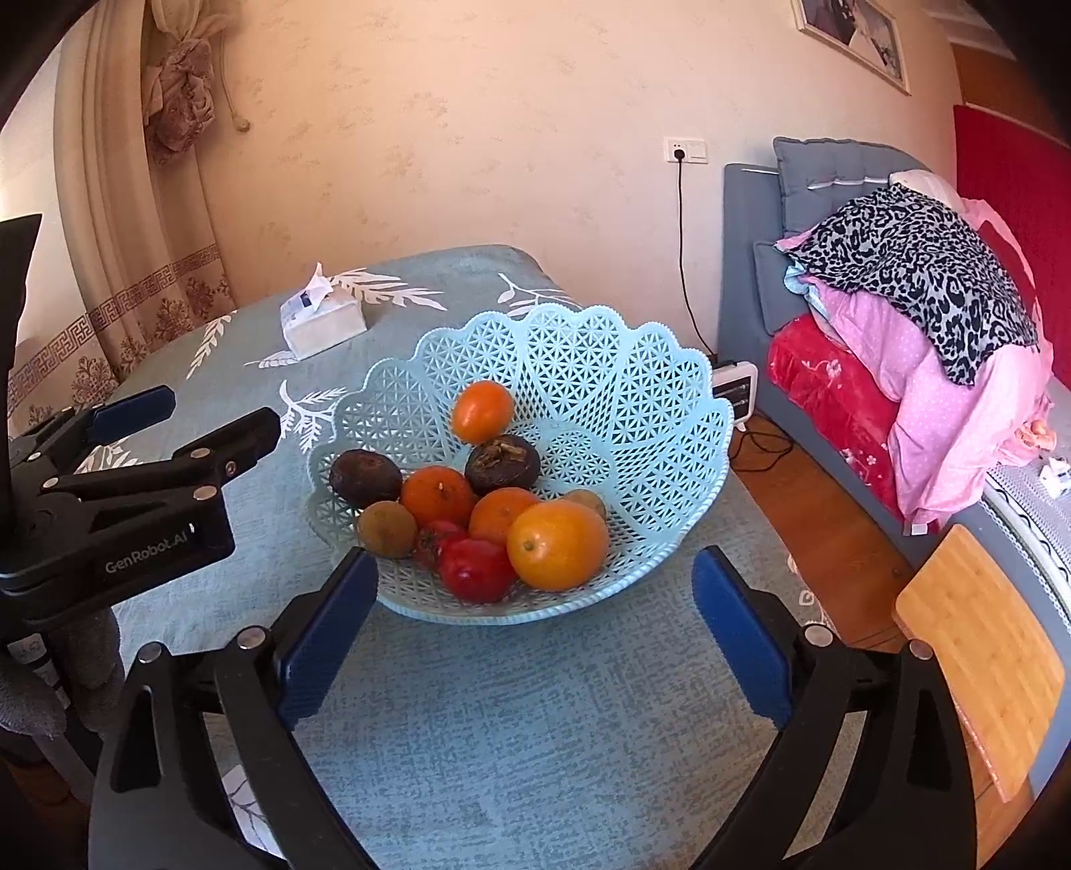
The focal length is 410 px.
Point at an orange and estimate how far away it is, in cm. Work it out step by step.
Position in the image: (559, 542)
Edges: (510, 560), (607, 528)
Size in the image = sqrt((607 - 510)^2 + (560 - 528)^2) = 102 px
Real size ≈ 3.8 cm
Distance = focal length * real size / size in the image = 410 * 3.8 / 102 = 15.3 cm
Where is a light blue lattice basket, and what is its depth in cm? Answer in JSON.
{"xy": [619, 412], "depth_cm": 24.7}
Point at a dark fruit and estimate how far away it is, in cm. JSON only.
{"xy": [366, 478], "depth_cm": 19.1}
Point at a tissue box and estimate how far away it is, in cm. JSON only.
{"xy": [318, 318], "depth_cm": 39.9}
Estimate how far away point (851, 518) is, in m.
0.97
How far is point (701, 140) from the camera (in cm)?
105.7
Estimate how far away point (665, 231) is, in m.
1.24
